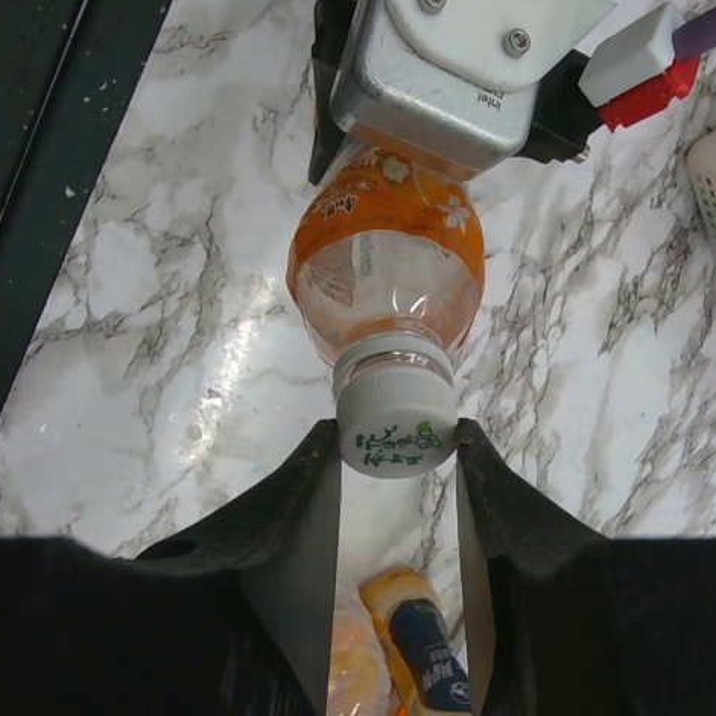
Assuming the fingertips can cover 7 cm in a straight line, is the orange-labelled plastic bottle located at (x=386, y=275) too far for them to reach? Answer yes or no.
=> No.
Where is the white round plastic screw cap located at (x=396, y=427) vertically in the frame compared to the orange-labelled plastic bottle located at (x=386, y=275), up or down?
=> Down.
